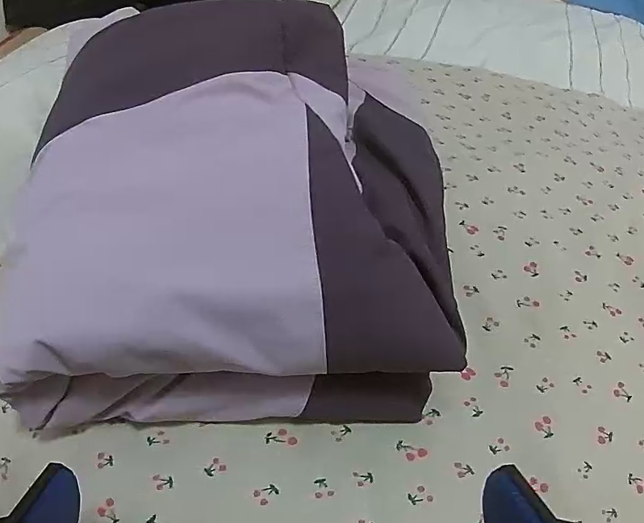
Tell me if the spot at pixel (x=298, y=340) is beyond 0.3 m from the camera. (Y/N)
N
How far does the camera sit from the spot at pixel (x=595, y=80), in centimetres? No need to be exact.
That's 68 cm.
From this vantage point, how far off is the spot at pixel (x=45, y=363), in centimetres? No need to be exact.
Around 21 cm.
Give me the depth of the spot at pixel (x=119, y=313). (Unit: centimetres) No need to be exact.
I'd estimate 22 cm.
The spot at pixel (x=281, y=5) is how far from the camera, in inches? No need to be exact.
Maybe 14 in.
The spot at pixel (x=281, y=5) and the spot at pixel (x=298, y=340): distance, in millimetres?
Close to 259 mm.
